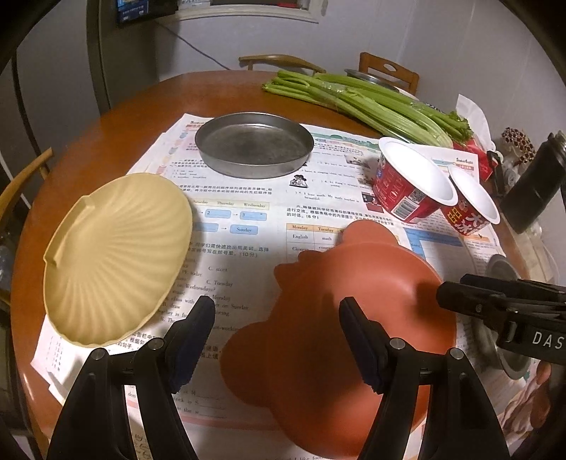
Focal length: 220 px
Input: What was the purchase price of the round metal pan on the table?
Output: Cannot be determined from the photo.
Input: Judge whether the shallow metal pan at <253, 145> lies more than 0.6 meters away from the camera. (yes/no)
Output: no
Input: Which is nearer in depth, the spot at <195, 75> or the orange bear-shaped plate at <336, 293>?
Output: the orange bear-shaped plate at <336, 293>
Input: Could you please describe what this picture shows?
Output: The picture shows black gripper fingers over a wooden table that holds an orange plate with a bear-like outline, a cream shell-shaped plate, a metal pan, red and white containers and long green stalks on printed paper.
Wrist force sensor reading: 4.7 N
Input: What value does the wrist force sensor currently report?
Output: 4.7 N
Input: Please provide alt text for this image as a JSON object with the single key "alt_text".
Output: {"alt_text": "A wooden table with printed sheets, colored plates, a metal pan, red and white containers and green stalks, with black gripper fingers in the foreground."}
